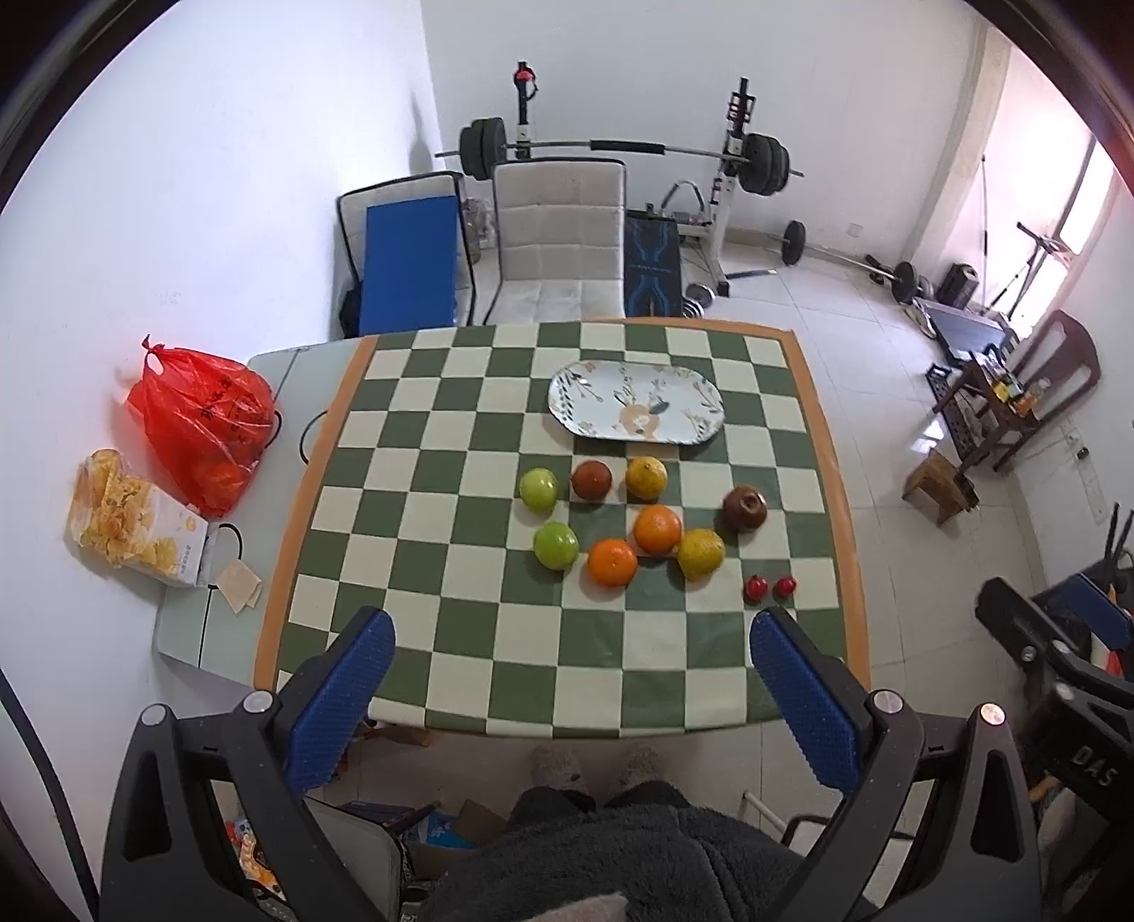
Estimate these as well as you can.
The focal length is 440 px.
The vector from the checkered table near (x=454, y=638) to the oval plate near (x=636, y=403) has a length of 0.450m.
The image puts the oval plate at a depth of 0.691m.
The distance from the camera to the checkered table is 0.523m.
